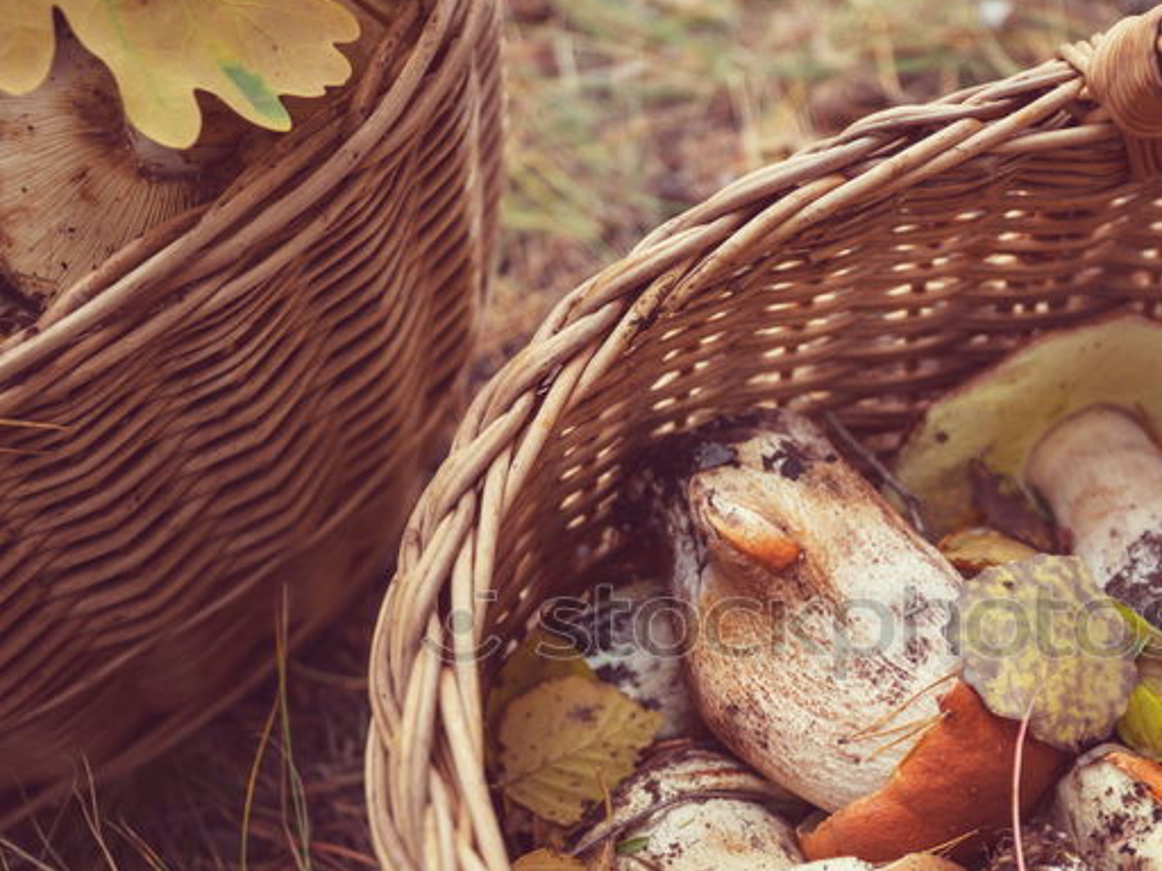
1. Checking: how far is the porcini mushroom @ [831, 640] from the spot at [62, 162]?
266 mm
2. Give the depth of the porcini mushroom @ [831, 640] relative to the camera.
588 mm
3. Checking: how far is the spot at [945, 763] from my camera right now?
560 mm
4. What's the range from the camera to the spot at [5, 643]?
621 mm
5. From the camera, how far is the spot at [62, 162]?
574 mm
